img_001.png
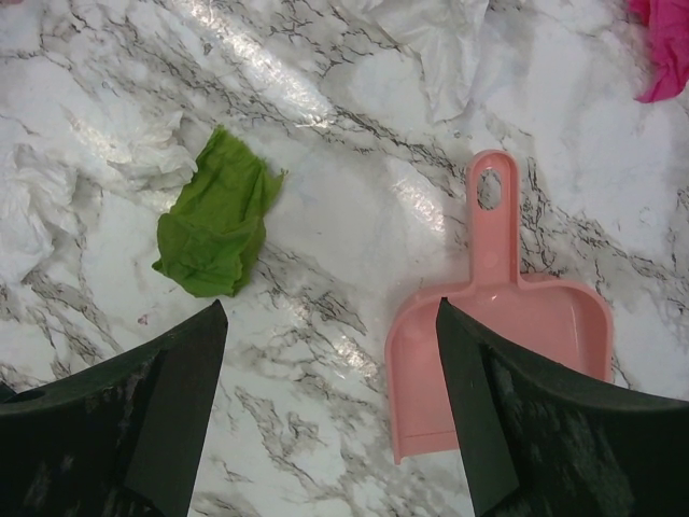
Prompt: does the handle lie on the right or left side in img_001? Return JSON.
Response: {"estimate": "right"}

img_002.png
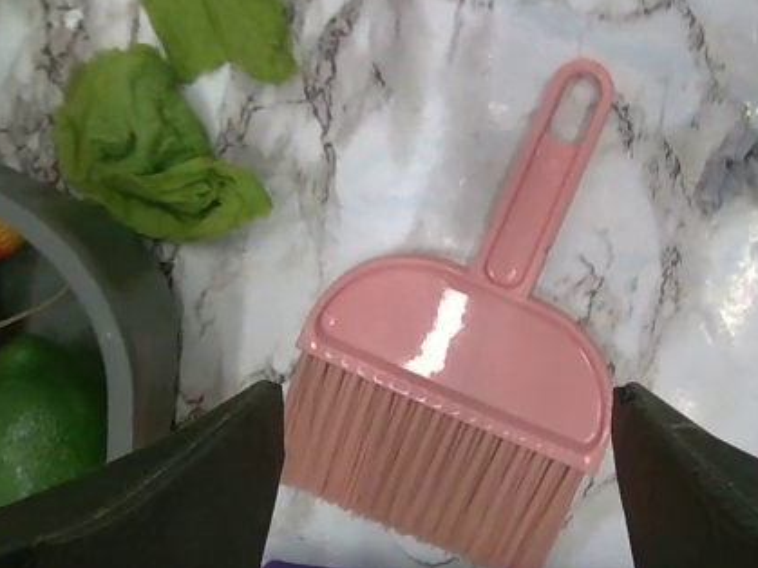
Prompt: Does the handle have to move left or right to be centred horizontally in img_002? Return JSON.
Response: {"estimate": "left"}

